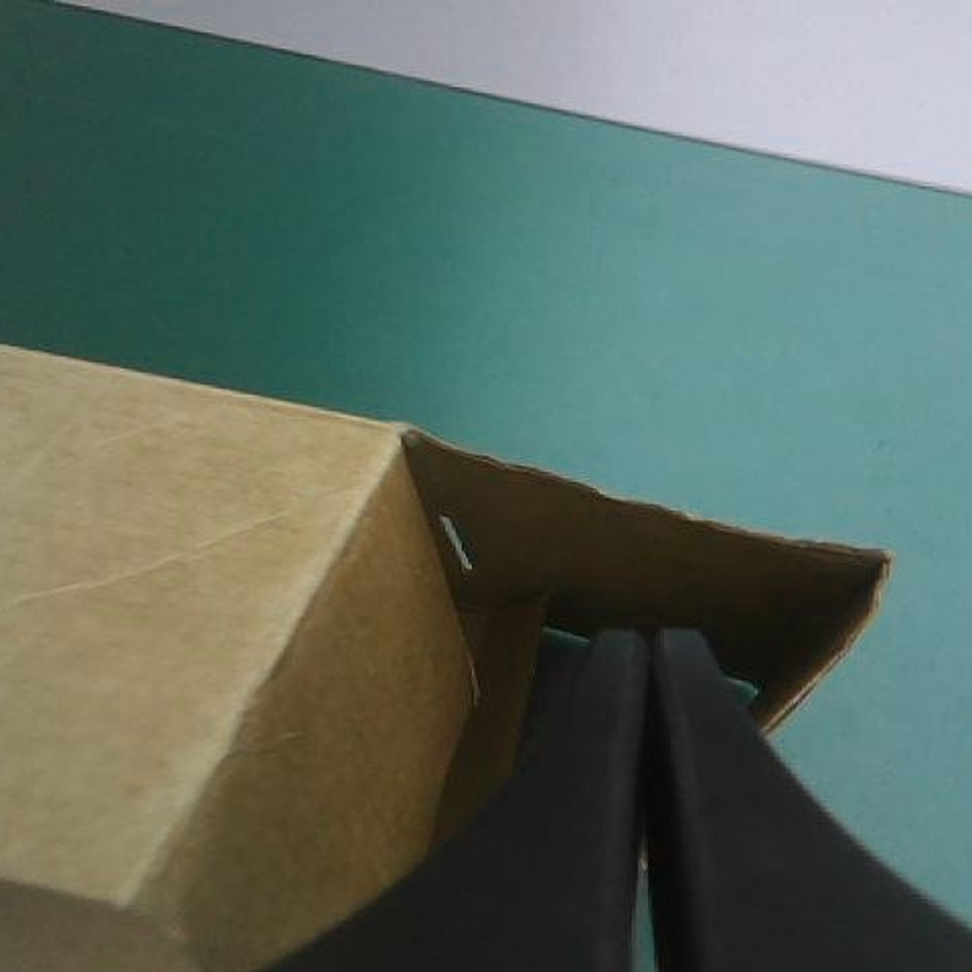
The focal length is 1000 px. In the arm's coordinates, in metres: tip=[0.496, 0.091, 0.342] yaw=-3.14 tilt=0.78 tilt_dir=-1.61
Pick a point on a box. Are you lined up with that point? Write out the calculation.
Box: at (270, 612)
Where the gripper would land if lowered vertically: (597, 821)
Gap right in the picture ≈ -0.064 m
Gap up in the picture ≈ 0.023 m
Picture right, in the arm's axes = (cos(yaw), sin(yaw)) = (cos(-3.14), sin(-3.14)) = (-1.000, -0.002)
Picture up, in the arm's axes = (-sin(yaw), cos(yaw)) = (0.002, -1.000)
Move = gap right * picture right + gap up * picture up = -0.064 * (-1.000, -0.002) + 0.023 * (0.002, -1.000) = (0.064, -0.023) m
New position = tip + move = (0.496, 0.091) + (0.064, -0.023) = (0.560, 0.068) m
Length of the move = sqrt(0.064^2 + (-0.023)^2) = 0.068 m
Lined up (within 0.02 m)? 0.068 >= 0.02, so no
